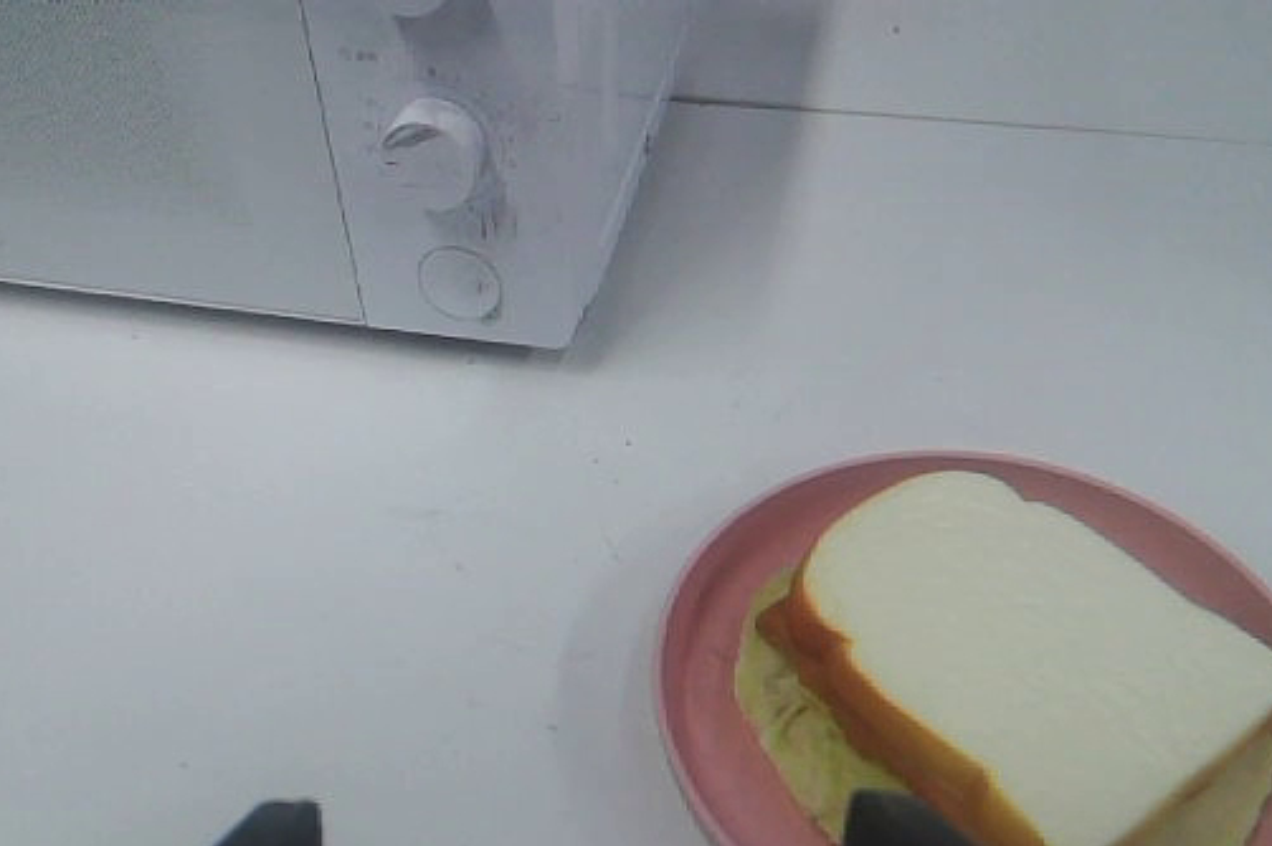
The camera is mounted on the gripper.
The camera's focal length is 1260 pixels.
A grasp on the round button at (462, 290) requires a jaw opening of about 4 centimetres.
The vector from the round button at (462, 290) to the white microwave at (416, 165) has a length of 7 centimetres.
